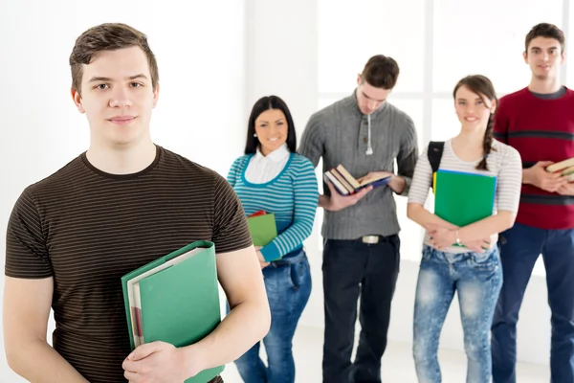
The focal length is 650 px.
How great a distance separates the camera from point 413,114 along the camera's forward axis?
4008mm

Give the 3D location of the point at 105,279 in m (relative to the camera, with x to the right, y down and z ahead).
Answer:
(-0.35, 0.17, 1.26)

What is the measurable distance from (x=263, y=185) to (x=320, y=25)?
1.83 metres

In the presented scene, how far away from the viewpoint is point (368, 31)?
407 centimetres

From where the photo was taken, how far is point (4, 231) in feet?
8.39

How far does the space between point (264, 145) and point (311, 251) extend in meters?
1.71

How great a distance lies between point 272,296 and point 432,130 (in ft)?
5.82

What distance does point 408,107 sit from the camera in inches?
158

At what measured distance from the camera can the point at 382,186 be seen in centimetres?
297

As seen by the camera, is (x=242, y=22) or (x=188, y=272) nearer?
(x=188, y=272)

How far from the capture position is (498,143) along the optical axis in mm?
2709

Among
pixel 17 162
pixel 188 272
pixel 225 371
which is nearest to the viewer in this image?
pixel 188 272

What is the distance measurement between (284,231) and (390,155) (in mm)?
659

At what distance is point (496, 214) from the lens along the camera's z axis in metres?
2.63

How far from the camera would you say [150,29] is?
134 inches

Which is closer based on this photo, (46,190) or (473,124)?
(46,190)

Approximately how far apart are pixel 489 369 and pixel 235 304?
5.76 ft

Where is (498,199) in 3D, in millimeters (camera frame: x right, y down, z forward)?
(873, 33, 2670)

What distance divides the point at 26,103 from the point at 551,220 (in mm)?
2305

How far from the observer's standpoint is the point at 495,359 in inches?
119

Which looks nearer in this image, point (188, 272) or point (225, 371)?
point (188, 272)

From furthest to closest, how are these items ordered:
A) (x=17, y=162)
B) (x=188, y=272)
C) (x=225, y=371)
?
(x=225, y=371) > (x=17, y=162) > (x=188, y=272)

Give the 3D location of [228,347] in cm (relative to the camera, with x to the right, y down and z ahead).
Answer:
(-11, 30, 127)
